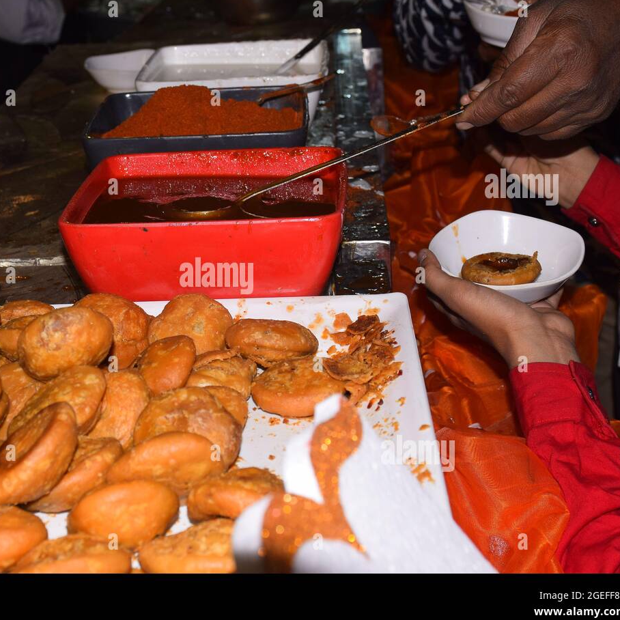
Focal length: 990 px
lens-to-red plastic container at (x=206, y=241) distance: 75.4 cm.
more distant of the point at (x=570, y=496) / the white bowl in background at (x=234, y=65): The white bowl in background at (x=234, y=65).
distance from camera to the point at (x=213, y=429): 64.4 cm.
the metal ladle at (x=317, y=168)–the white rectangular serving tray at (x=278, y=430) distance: 22.7 cm.
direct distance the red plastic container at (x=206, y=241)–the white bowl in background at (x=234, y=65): 61.9 cm.
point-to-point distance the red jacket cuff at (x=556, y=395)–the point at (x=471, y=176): 63.5 cm.
